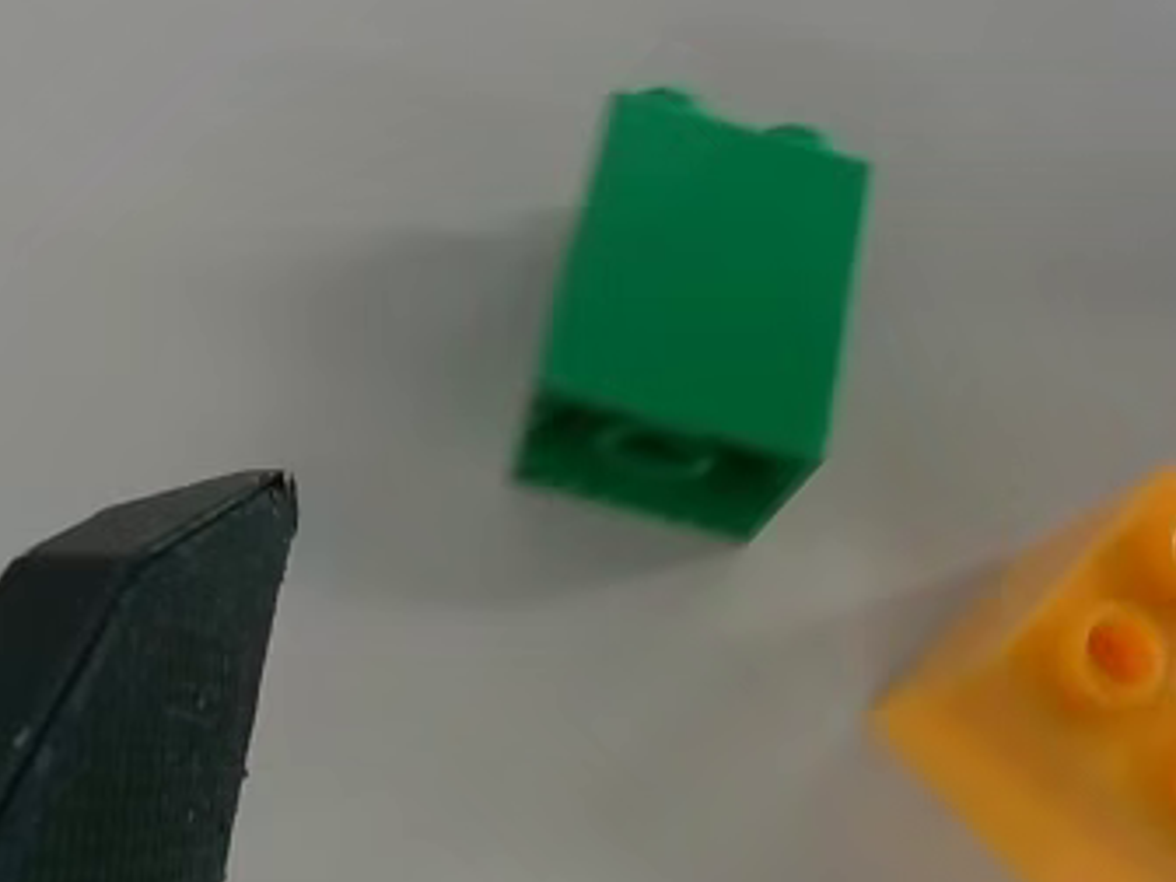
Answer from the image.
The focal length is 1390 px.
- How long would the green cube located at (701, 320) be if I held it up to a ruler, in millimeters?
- I make the green cube located at (701, 320) about 47 mm.
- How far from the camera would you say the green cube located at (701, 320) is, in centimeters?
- Looks like 14.7 cm.
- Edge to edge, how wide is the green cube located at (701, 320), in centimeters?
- That'd be about 3.1 cm.
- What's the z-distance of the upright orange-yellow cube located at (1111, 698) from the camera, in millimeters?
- Its depth is about 131 mm.
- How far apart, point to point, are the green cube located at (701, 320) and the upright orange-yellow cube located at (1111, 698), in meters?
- My estimate is 0.056 m.
